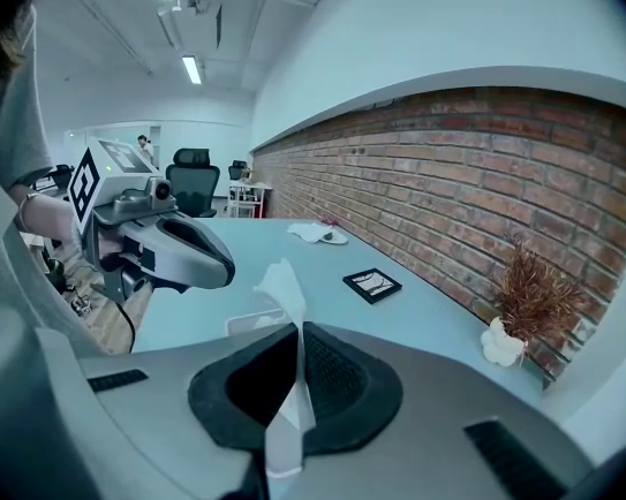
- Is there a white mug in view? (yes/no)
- no
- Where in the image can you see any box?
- (246, 320)
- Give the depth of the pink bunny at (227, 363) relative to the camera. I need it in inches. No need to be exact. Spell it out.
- can't see any pink bunny
